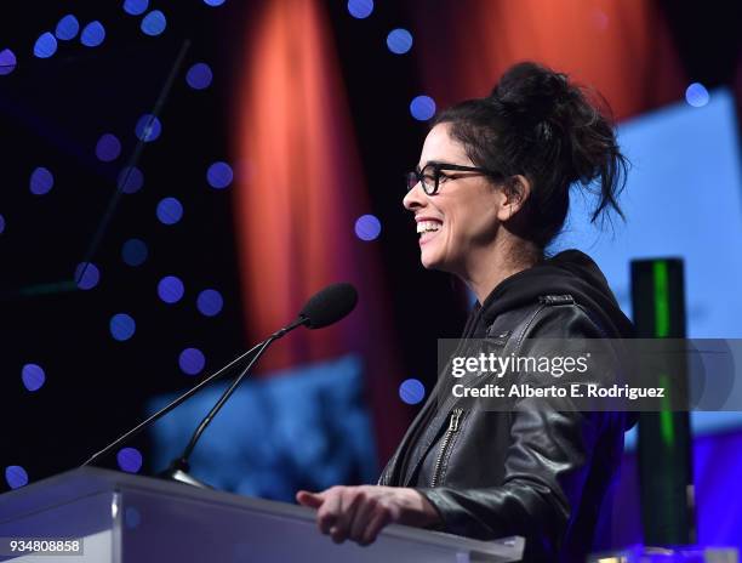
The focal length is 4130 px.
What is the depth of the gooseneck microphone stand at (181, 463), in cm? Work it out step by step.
Edges: (304, 318), (182, 483)
True span parallel to the image plane ≈ 24.0 cm
Apparent span = √((304 − 182)² + (483 − 318)²) = 205 px
Distance from the camera = focal length × true span ÷ apparent span = 4130 × 24.0 ÷ 205 = 483.5 cm
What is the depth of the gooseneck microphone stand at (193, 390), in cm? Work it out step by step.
Edges: (81, 464), (303, 319)
True span parallel to the image plane ≈ 31.5 cm
Apparent span = √((303 − 81)² + (464 − 319)²) = 265 px
Distance from the camera = focal length × true span ÷ apparent span = 4130 × 31.5 ÷ 265 = 490.9 cm
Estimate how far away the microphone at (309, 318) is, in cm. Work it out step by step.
Edges: (83, 466), (338, 282)
True span parallel to the image plane ≈ 38.2 cm
Apparent span = √((338 − 83)² + (466 − 282)²) = 314 px
Distance from the camera = focal length × true span ÷ apparent span = 4130 × 38.2 ÷ 314 = 502.4 cm
